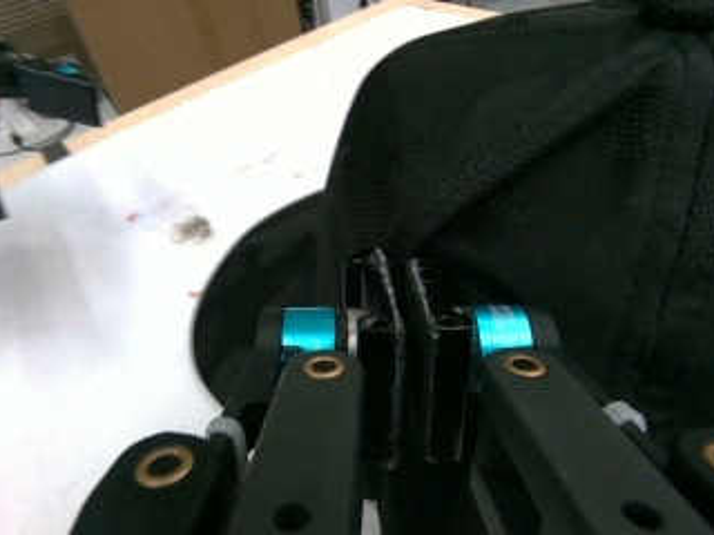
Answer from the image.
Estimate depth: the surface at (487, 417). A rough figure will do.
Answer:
8 centimetres
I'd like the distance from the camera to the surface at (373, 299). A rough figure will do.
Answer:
10 centimetres
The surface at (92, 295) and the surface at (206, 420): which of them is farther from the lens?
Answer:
the surface at (92, 295)
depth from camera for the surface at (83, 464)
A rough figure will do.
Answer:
19 centimetres
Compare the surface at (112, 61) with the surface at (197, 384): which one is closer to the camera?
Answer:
the surface at (197, 384)
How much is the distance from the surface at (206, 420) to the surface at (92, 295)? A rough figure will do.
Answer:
11 centimetres
